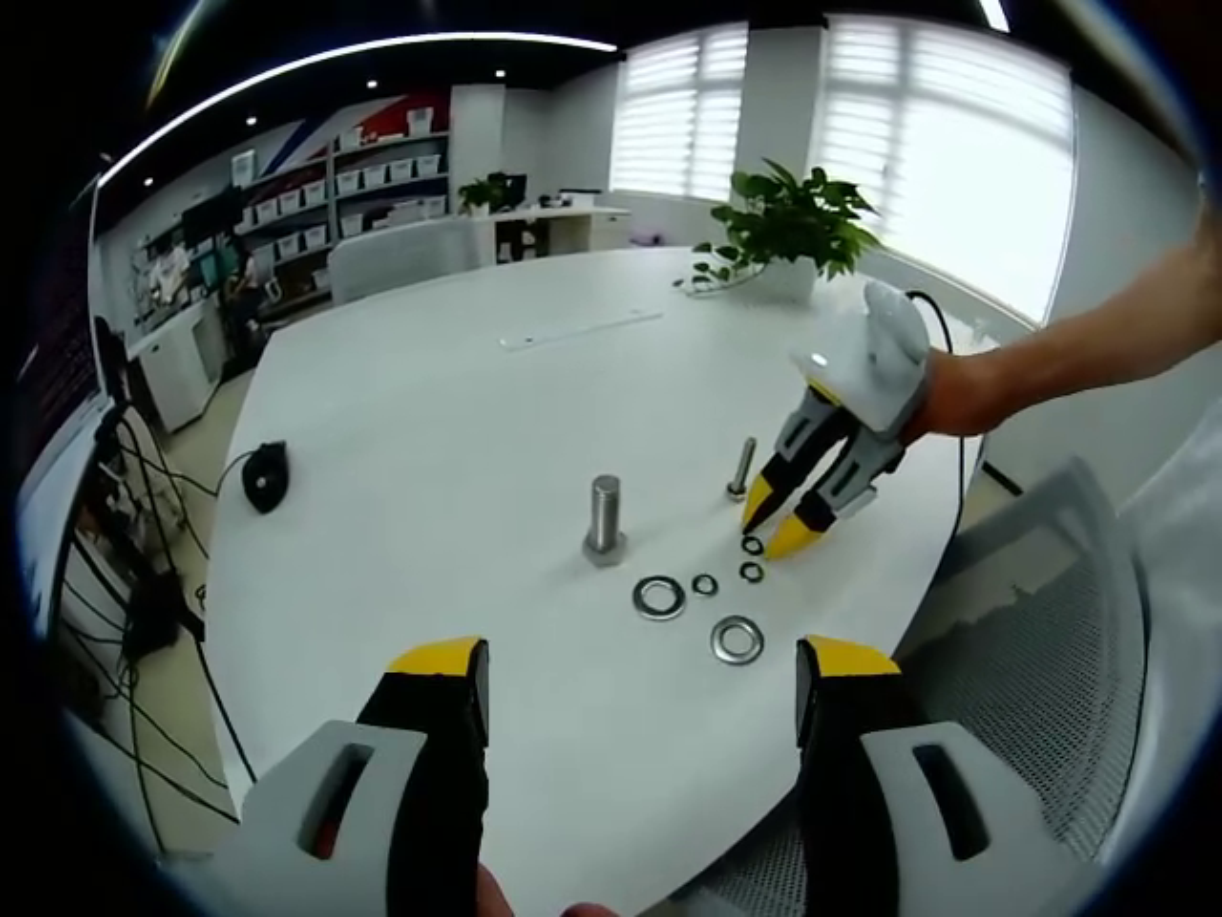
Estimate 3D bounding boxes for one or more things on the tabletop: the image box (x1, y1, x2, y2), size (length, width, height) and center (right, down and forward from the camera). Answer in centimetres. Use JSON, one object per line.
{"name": "large metal bolt", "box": [582, 474, 626, 567], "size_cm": [2.8, 1.8, 6.7], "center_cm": [-0.4, 4.5, 27.1]}

